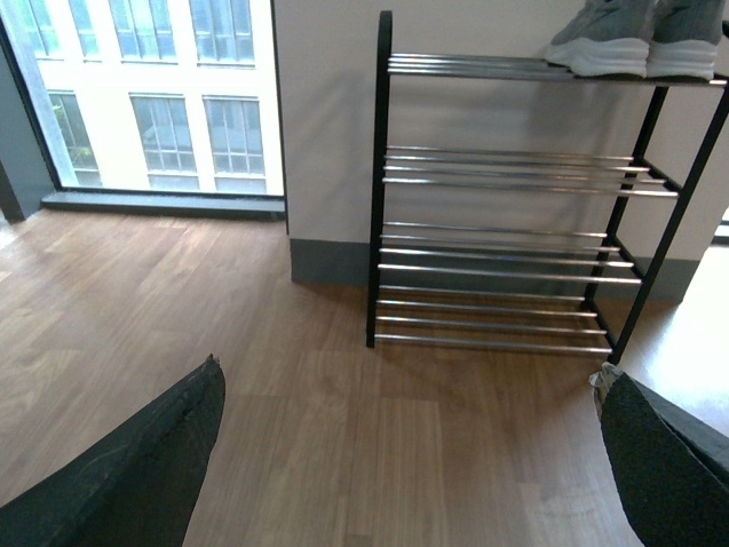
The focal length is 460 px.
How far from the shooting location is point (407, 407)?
76.1 centimetres

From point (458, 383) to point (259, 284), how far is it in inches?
20.95

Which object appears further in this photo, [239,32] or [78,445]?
[239,32]

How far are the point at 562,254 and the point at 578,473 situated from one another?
480mm

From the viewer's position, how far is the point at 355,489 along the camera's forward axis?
0.644m

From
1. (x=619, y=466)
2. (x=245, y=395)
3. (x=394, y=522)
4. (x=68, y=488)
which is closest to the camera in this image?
(x=68, y=488)

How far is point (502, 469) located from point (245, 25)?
130.3 cm

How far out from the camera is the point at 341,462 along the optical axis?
2.228 ft

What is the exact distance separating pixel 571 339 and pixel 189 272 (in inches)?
35.10

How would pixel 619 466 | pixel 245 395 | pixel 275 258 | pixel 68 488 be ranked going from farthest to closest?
1. pixel 275 258
2. pixel 245 395
3. pixel 619 466
4. pixel 68 488

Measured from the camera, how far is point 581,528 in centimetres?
58.9

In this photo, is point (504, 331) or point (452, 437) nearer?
point (452, 437)

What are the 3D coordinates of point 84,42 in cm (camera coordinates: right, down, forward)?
(-83.2, -68.4, 135.1)

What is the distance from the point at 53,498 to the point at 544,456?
29.16 inches

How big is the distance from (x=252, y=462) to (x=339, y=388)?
19.3cm

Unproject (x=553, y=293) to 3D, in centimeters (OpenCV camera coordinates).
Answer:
(41.6, 4.4, 100.2)

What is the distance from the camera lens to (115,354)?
890 millimetres

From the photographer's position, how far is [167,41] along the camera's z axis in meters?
1.338

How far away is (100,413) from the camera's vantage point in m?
0.761

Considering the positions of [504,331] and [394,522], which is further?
[504,331]

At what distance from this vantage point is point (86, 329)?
0.960 metres

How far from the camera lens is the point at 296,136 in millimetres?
892

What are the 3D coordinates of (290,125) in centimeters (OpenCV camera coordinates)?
(-14.3, -28.5, 88.1)
